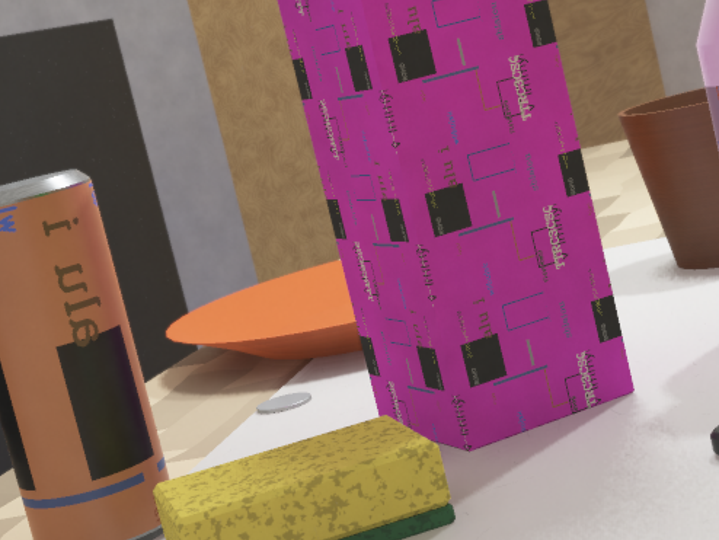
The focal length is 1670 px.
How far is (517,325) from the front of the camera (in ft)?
2.029

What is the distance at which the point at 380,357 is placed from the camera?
66.3 cm

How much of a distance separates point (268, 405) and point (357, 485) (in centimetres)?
24.6

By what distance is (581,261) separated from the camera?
24.75 inches

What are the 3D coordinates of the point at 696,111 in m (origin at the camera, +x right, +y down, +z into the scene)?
(0.164, -0.077, 0.817)

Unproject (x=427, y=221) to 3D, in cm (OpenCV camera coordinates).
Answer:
(2.4, -1.7, 60.2)

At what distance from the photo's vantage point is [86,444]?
22.86 inches

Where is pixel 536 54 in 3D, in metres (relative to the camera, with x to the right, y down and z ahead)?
(0.065, -0.079, 0.618)

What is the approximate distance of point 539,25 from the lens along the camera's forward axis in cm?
61.8

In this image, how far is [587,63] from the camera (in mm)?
2363

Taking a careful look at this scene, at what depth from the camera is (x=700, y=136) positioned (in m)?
0.821

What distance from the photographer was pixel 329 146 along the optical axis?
2.133 ft

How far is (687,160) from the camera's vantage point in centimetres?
82.8
